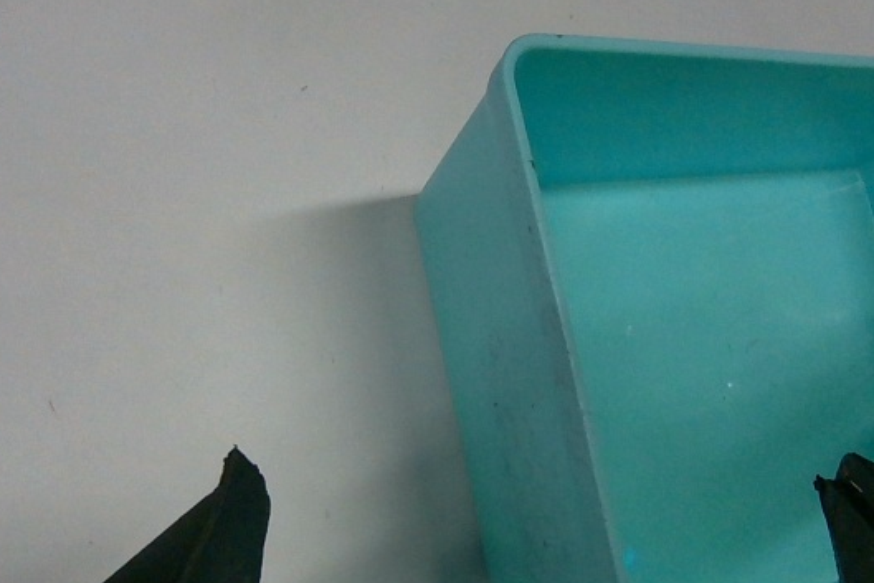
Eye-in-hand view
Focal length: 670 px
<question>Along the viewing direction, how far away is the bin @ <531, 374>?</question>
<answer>around 18.8cm</answer>
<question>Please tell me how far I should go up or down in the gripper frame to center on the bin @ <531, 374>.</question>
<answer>down by 3.4cm</answer>
